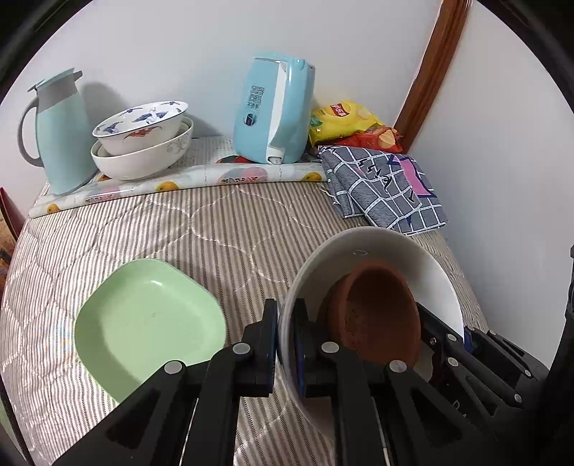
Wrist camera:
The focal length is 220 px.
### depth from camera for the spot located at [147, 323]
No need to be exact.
19 cm.

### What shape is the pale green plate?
Round

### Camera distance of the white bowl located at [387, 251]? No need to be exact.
13 cm.

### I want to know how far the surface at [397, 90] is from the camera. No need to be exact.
45 cm.

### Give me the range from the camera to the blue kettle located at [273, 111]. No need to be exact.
30 cm.

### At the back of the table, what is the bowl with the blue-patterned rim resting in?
Another white bowl

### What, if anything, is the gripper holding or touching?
The gripper appears to be holding a white bowl with a brown cup or bowl inside it.

